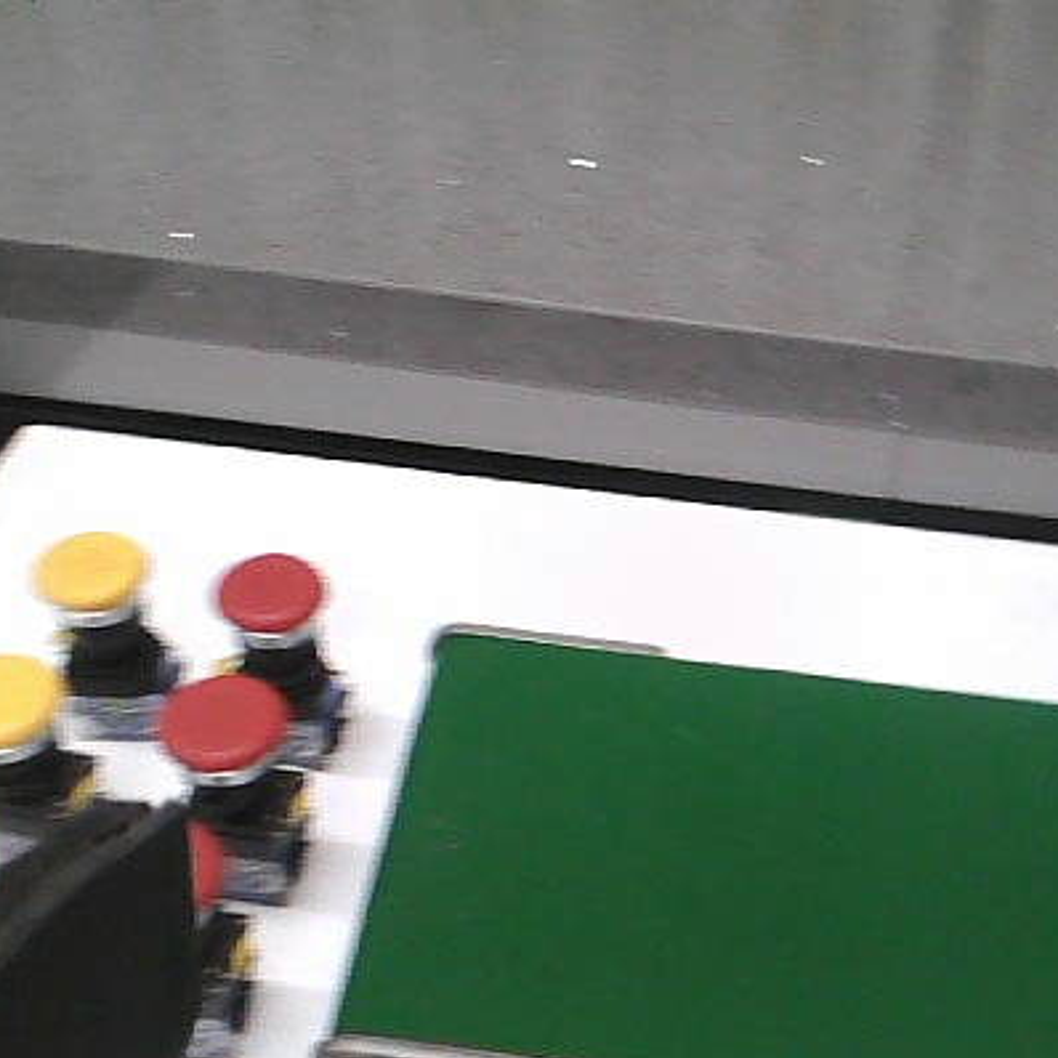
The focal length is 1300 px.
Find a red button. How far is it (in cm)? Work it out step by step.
Position in the image: (272, 591)
Edge pixels: (219, 592), (322, 592)
Span in pixels = 322 - 219 = 103 px
Physical span ≈ 3.4 cm
Distance = focal length · physical span / span in pixels = 1300 · 3.4 / 103 = 42.9 cm
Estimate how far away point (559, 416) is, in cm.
60.5
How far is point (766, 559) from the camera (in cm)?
59.1
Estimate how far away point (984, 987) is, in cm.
35.3
